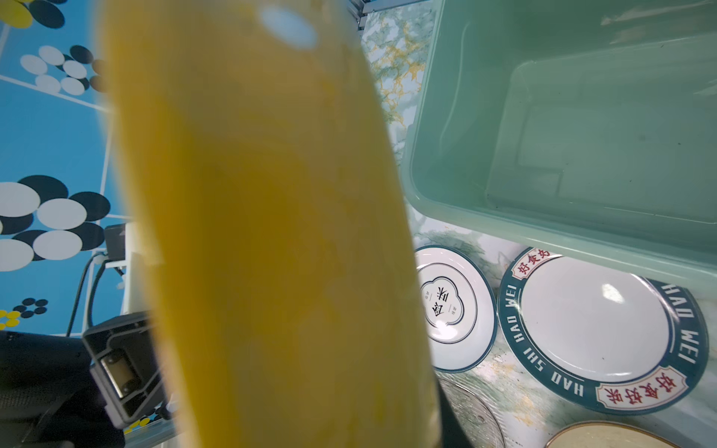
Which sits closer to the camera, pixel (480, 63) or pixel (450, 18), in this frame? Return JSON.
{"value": "pixel (450, 18)"}
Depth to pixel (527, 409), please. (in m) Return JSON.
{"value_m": 0.327}
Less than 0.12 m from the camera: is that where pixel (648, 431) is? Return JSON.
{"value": false}
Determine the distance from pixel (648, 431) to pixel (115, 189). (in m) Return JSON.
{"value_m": 0.760}
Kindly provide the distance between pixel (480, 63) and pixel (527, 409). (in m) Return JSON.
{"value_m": 0.411}
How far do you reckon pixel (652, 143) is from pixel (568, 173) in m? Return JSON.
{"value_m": 0.076}
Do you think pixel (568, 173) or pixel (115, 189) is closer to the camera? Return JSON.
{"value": "pixel (568, 173)"}
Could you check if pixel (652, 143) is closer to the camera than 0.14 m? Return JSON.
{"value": false}
